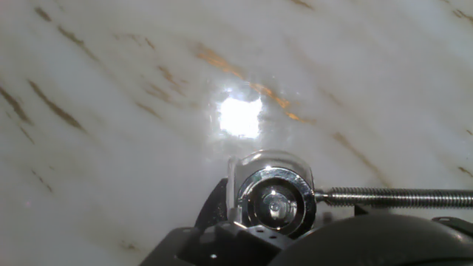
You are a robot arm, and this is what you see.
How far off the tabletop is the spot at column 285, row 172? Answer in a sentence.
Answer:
Its height is 7.9 cm.
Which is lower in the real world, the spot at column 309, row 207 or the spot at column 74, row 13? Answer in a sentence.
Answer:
The spot at column 74, row 13 is lower.
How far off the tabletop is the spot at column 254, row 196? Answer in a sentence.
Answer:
It's 7.9 cm up.
